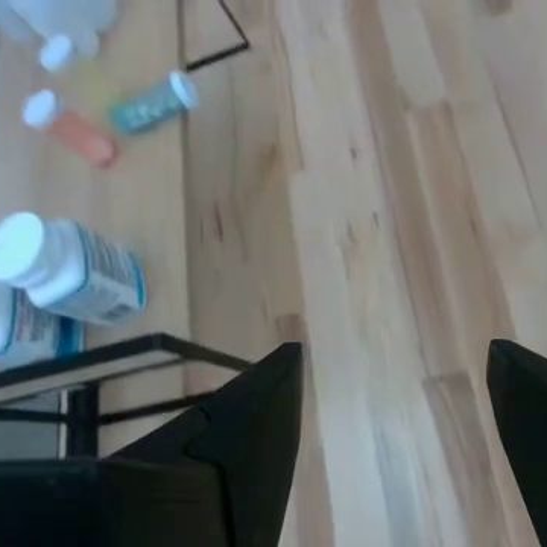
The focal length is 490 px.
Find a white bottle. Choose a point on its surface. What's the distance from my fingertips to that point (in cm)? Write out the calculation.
Where the fingertips would meet: at (395, 364), depth ≈ 11.0 cm
White bottle: at (76, 272), depth ≈ 27.3 cm
Ahead = object depth - fingertip depth = 27.3 - 11.0 = 16.3 cm
Right of the fingertips ≈ -16.2 cm
Down from the fingertips ≈ -2.2 cm
Total distance = √(ahead² + right² + down²) = √(16.3² + (-16.2)² + (-2.2)²) = 23.1 cm
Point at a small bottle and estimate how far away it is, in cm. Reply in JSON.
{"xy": [49, 116], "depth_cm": 32.5}
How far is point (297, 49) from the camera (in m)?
0.560
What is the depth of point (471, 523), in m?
0.365
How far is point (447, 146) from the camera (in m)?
0.468
